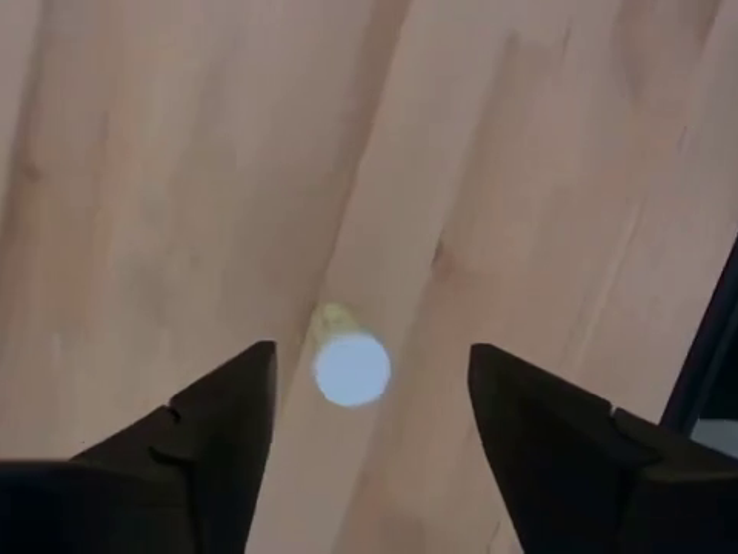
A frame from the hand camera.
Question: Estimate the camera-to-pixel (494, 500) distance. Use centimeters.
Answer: ~28.0cm

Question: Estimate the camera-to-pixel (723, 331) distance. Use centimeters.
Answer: ~29.0cm

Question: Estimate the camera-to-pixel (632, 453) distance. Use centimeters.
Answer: ~6.3cm

